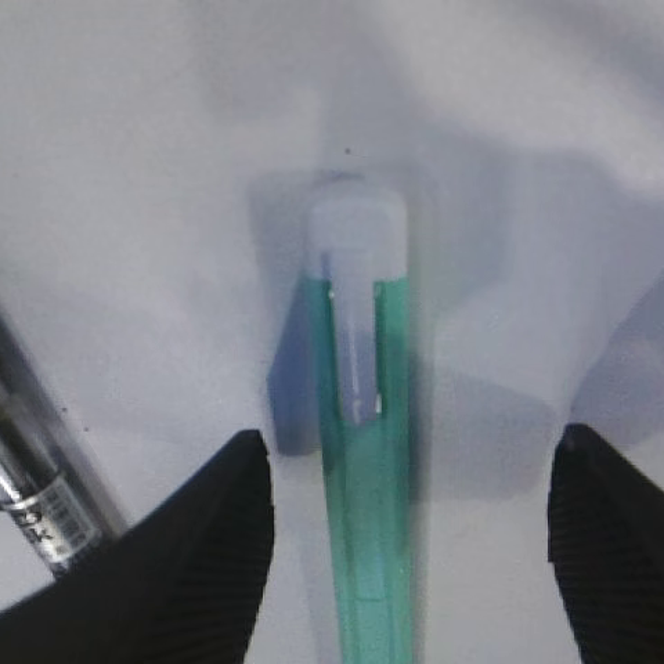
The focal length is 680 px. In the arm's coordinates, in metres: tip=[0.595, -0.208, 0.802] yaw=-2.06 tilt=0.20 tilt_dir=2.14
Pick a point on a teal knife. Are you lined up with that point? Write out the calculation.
Teal knife: at (365, 500)
Spot straight below the gripper: (405, 448)
Offset right in the picture ≈ -0.007 m
Offset up in the picture ≈ -0.007 m
Picture right, in the arm's axes = (cos(yaw), sin(yaw)) = (cos(-2.06), sin(-2.06)) = (-0.470, -0.883)
Picture up, in the arm's axes = (-sin(yaw), cos(yaw)) = (0.883, -0.470)
Move = offset right × picture right + offset up × picture up = -0.007 × (-0.470, -0.883) + (-0.007) × (0.883, -0.470) = (-0.003, 0.009) m
Target = tip + move = (0.595, -0.208) + (-0.003, 0.009) = (0.592, -0.199) m
Distance to move = √((-0.003)² + 0.009²) = 0.009 m
Lined up (within 0.02 m)? 0.009 < 0.02, so yes
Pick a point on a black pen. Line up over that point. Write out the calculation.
Black pen: at (22, 458)
Spot straight below the gripper: (405, 448)
Offset right in the picture ≈ -0.069 m
Offset up in the picture ≈ -0.004 m
Picture right, in the arm's axes = (cos(yaw), sin(yaw)) = (cos(-2.06), sin(-2.06)) = (-0.470, -0.883)
Picture up, in the arm's axes = (-sin(yaw), cos(yaw)) = (0.883, -0.470)
Move = offset right × picture right + offset up × picture up = -0.069 × (-0.470, -0.883) + (-0.004) × (0.883, -0.470) = (0.029, 0.063) m
Target = tip + move = (0.595, -0.208) + (0.029, 0.063) = (0.624, -0.145) m
Distance to move = √(0.029² + 0.063²) = 0.069 m
Lined up already (within 0.02 m)? 0.069 ≥ 0.02, so no
